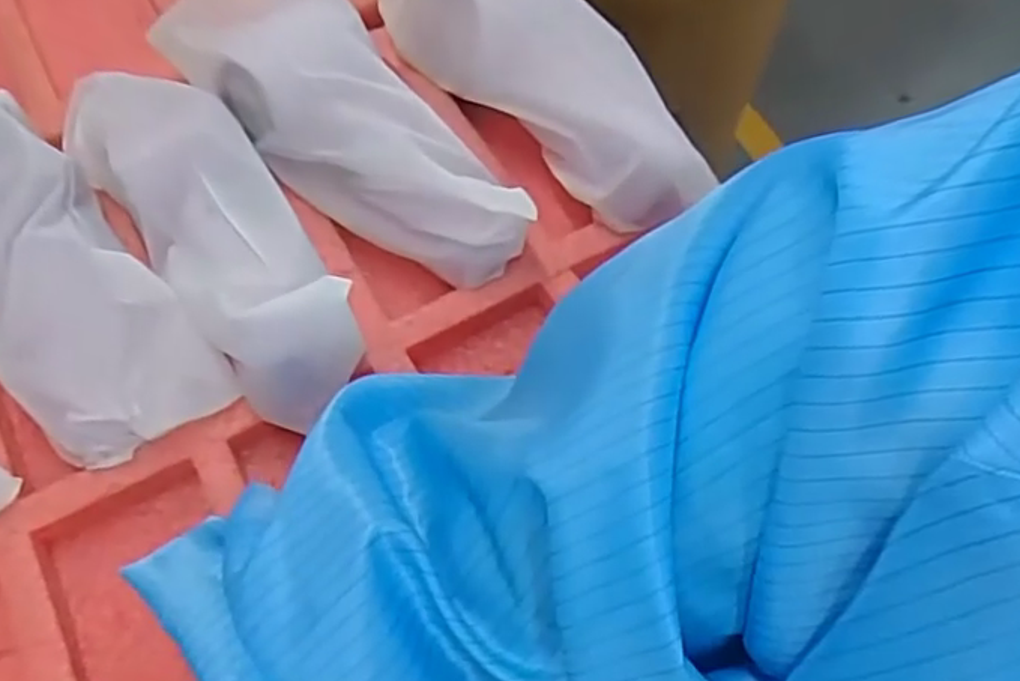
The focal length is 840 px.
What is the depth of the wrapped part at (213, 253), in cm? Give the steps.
Opposite edges: (89, 75), (327, 405)
Physical span ~ 17.3 cm
Span in pixels = sqrt((327 - 89)**2 + (405 - 75)**2) = 407 px
Distance = focal length * physical span / span in pixels = 840 * 17.3 / 407 = 35.7 cm
